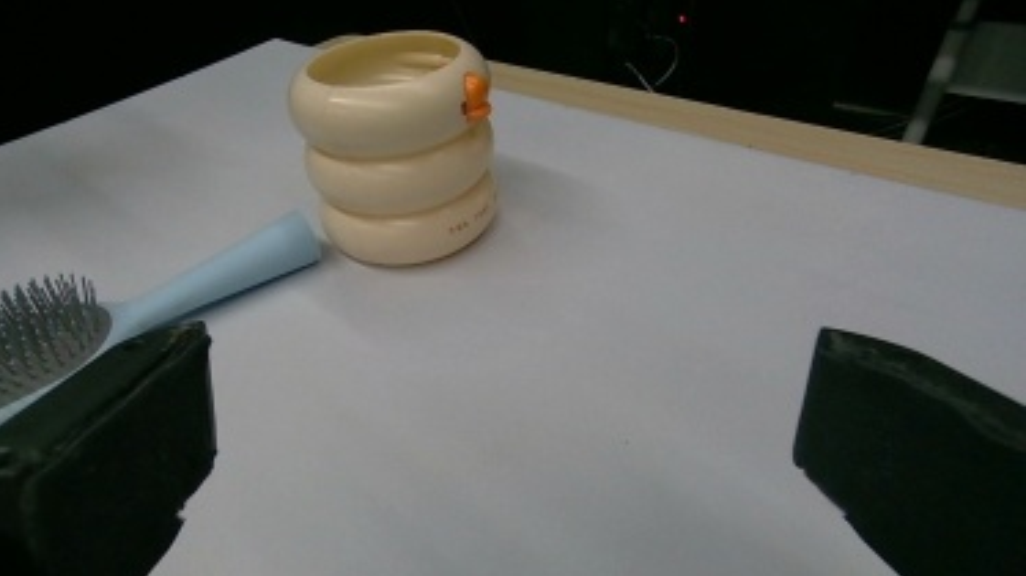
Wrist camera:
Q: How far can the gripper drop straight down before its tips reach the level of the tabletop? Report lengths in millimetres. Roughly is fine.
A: 116mm
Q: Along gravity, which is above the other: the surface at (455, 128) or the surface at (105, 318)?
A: The surface at (455, 128)
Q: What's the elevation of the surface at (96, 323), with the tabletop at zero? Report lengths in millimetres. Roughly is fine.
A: 21mm
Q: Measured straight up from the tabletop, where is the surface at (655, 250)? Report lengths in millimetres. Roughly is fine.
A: 0mm
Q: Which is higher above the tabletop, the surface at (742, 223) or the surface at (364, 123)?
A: The surface at (364, 123)
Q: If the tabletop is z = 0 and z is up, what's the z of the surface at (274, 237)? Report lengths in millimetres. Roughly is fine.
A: 26mm
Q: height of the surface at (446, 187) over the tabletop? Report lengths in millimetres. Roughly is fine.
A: 46mm
